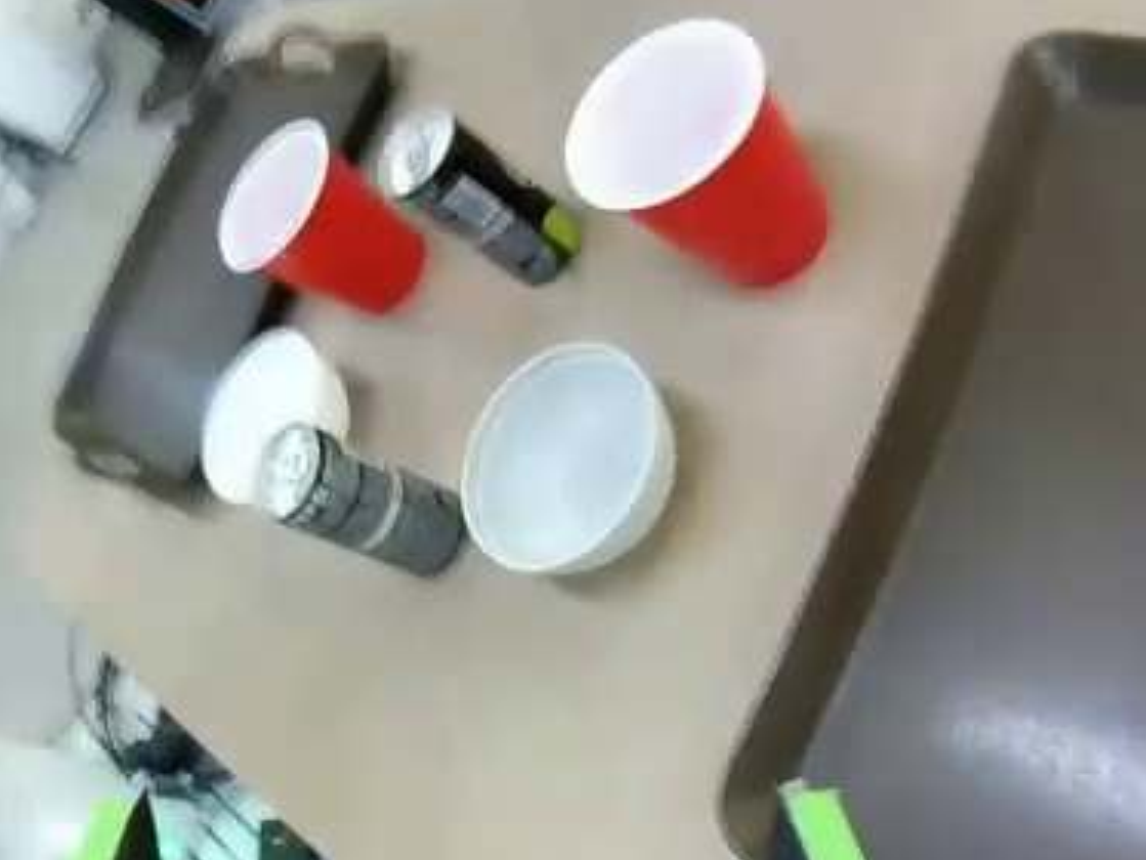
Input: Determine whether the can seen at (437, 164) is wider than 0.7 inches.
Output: Yes
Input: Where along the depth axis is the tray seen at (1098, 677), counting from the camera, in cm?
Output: Depth: 35.8 centimetres.
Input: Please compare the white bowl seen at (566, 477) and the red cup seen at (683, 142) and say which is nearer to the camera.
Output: That's the red cup.
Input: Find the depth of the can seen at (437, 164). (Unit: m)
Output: Somewhere near 0.547 metres.
